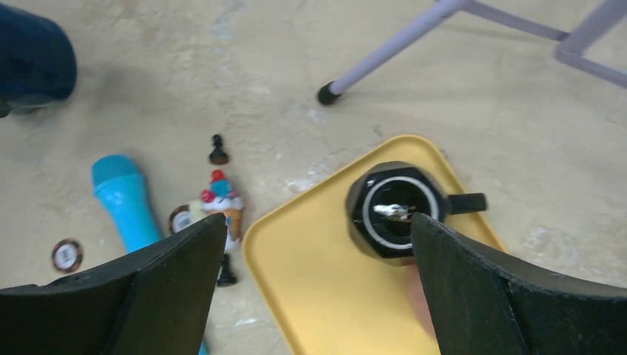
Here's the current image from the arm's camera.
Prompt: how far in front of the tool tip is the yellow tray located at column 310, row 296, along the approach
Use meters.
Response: 0.053 meters

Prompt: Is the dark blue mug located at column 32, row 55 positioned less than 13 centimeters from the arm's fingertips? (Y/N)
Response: N

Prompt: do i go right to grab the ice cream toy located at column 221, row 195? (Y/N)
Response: N

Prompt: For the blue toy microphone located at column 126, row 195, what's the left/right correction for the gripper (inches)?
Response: 7.7 inches left

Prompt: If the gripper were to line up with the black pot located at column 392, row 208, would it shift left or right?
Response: right

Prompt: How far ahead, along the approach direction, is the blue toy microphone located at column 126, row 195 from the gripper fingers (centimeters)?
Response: 13.2 centimeters

